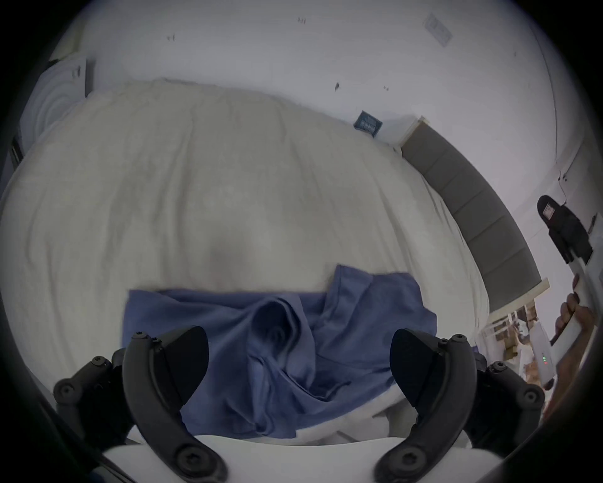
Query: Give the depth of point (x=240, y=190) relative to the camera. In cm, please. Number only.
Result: 27.3
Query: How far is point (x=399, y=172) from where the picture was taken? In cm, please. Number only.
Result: 68.9
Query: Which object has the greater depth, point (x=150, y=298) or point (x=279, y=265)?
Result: point (x=279, y=265)
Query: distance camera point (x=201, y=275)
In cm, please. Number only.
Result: 18.6
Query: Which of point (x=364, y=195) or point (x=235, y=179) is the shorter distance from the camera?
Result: point (x=235, y=179)
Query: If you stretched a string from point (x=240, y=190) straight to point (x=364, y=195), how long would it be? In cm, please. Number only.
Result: 30.6
